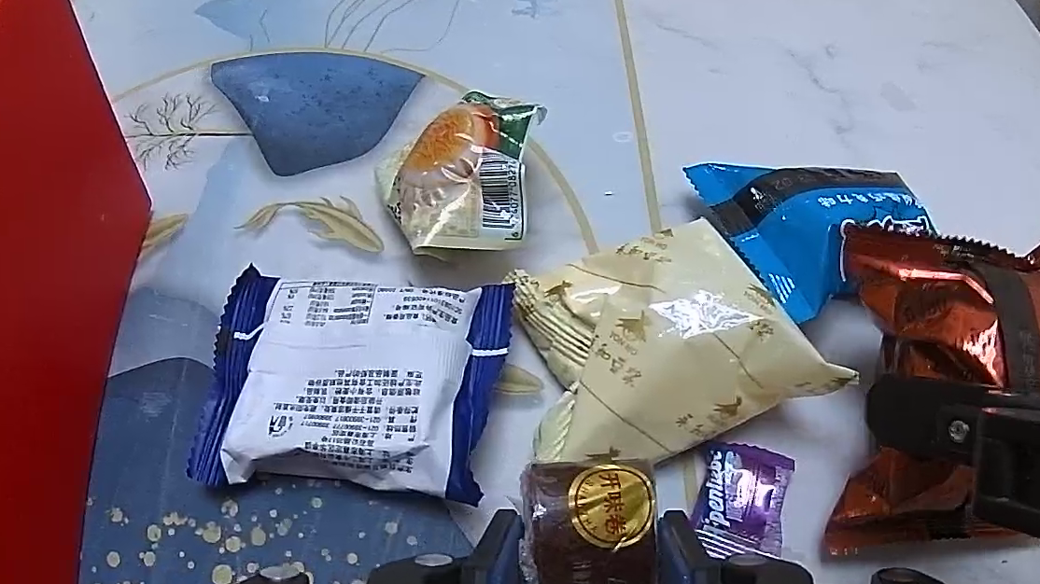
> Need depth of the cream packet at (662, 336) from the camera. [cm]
16.8
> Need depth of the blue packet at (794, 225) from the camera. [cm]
20.0
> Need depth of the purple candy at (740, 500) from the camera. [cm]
17.7
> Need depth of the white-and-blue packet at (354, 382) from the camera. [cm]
16.7
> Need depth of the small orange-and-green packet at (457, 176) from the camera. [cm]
18.5
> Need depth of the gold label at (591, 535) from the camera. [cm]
14.6
